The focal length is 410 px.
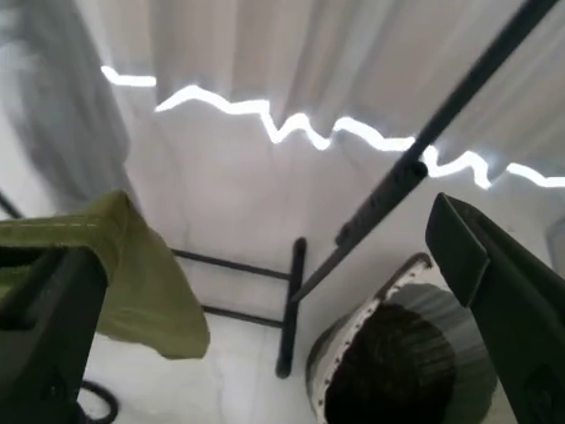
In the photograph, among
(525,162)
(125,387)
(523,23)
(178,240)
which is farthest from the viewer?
(525,162)

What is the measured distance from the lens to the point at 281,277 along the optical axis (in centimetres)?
119.2

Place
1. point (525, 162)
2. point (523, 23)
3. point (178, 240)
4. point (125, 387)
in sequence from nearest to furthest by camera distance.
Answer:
point (523, 23) < point (125, 387) < point (178, 240) < point (525, 162)

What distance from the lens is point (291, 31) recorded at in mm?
1128

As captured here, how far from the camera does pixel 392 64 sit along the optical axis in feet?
3.896

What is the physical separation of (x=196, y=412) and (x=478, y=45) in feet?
3.915

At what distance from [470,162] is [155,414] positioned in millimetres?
1335

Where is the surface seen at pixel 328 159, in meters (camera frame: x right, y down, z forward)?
(0.157, -0.188, 1.444)

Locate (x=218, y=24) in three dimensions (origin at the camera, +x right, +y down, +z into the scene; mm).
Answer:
(-184, -538, 1141)

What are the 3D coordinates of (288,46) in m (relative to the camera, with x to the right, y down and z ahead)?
(0.015, -0.480, 1.174)

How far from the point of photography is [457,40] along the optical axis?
1093 mm

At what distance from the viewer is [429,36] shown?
3.577ft

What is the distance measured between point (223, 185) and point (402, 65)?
0.641 metres

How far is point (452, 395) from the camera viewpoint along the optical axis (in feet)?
3.220

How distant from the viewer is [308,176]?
54.80 inches

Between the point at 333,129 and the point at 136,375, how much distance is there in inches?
39.65

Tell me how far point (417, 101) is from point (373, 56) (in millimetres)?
231

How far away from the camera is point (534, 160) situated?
147.1cm

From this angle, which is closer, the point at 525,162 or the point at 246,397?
the point at 246,397

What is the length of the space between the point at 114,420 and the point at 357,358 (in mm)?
651

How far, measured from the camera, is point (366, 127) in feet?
4.751

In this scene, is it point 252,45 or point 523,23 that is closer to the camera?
point 523,23
